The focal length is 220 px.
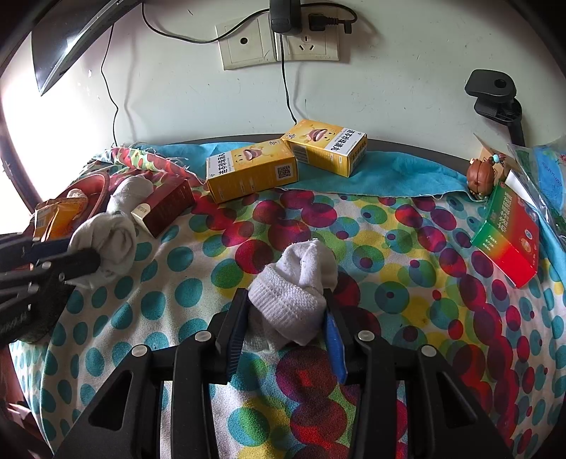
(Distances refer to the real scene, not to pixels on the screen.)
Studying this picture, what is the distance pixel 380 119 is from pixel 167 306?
0.342 m

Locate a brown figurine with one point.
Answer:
[479, 180]

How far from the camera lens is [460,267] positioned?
12.9 cm

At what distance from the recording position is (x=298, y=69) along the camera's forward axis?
0.235 metres

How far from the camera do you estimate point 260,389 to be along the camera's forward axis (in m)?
0.099

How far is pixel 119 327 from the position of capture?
0.125 meters

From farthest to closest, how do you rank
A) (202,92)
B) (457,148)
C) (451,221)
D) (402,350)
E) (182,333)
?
(202,92), (457,148), (451,221), (182,333), (402,350)

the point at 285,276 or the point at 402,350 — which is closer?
the point at 402,350

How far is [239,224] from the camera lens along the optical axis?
18.7cm

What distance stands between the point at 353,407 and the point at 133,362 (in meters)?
0.107

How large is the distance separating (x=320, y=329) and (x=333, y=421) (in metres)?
0.055

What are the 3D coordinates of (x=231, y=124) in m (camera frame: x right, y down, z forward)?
(-0.085, -0.195, 0.323)

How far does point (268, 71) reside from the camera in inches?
9.60

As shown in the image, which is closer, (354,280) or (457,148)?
(354,280)

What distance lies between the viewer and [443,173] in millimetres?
199

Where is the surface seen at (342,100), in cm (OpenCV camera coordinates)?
(8.5, -19.9, 25.6)

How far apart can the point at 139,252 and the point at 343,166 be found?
8.66 inches

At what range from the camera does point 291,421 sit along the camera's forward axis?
0.086 meters
